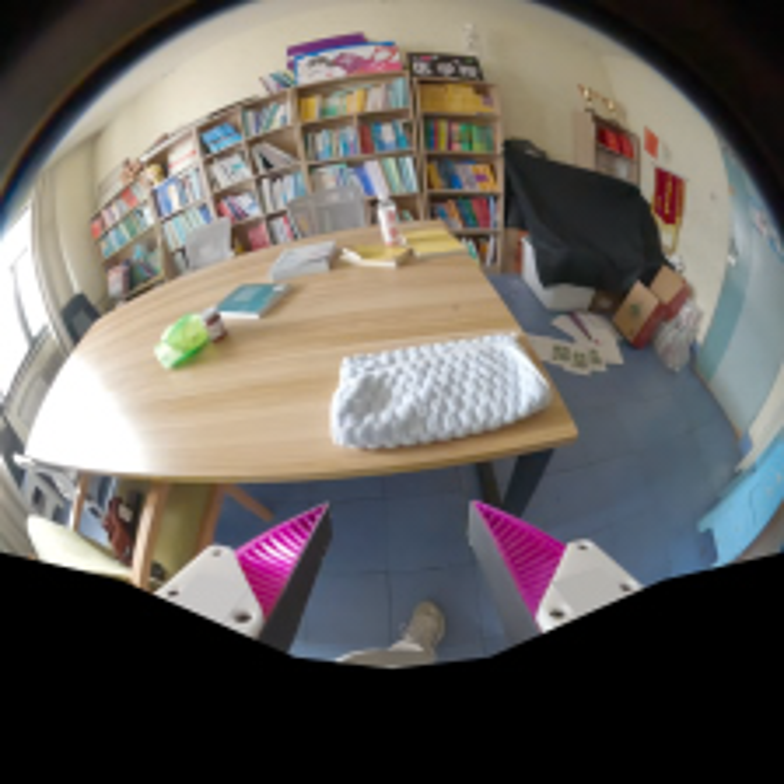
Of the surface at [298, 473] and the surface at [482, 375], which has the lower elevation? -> The surface at [298, 473].
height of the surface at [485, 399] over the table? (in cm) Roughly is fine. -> About 3 cm.
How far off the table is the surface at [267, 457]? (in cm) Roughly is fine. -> About 0 cm.
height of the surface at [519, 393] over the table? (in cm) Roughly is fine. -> About 3 cm.
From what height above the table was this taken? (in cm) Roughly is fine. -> About 39 cm.
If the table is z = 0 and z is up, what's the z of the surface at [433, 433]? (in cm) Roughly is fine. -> About 2 cm.
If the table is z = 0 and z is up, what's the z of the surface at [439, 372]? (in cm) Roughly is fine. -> About 4 cm.
